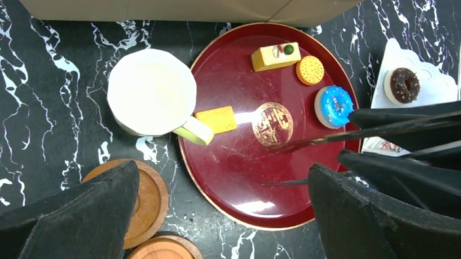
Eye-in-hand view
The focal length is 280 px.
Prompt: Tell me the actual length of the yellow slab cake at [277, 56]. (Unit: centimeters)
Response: Roughly 7.0 cm.

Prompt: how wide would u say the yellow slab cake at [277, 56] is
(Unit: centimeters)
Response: Roughly 3.2 cm.

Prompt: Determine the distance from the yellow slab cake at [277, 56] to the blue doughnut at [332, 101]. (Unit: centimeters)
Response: Roughly 11.6 cm.

